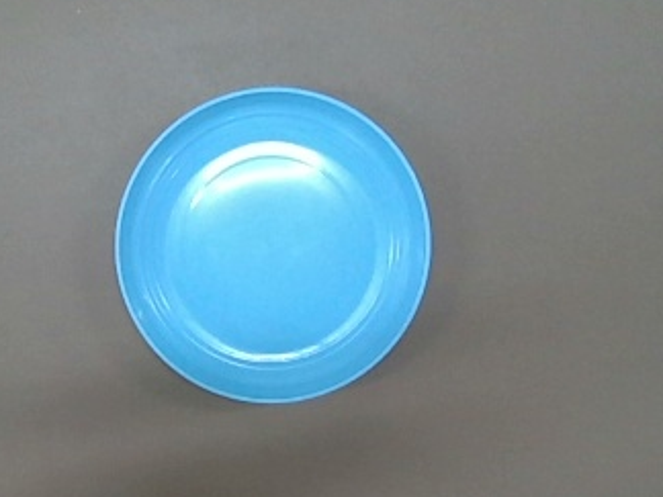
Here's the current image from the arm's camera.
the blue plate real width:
20 cm
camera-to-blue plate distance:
51 cm
